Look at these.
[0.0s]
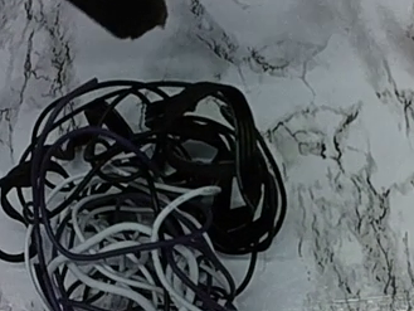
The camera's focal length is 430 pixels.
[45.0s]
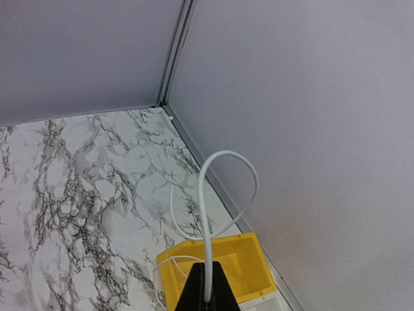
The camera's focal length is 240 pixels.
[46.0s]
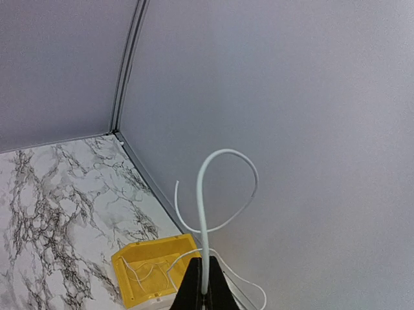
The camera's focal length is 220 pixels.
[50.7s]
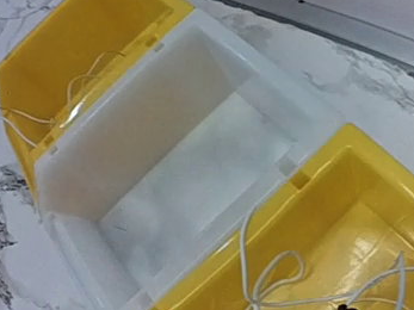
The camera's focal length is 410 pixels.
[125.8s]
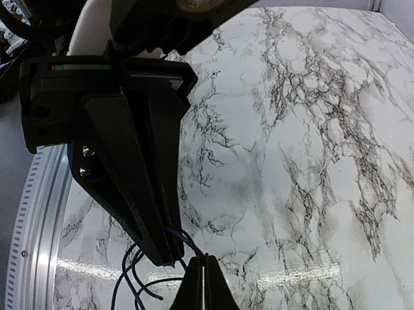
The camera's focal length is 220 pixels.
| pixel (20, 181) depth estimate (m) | 0.320 |
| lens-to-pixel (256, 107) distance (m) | 0.293 |
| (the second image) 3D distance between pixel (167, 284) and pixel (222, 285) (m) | 0.328 |
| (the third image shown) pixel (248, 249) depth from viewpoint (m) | 0.444 |
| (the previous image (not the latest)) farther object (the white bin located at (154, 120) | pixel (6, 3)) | pixel (6, 3) |
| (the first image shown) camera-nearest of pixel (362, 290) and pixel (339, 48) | pixel (362, 290) |
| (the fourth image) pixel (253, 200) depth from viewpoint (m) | 0.179 |
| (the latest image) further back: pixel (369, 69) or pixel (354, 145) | pixel (369, 69) |
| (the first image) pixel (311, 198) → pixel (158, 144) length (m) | 0.070 |
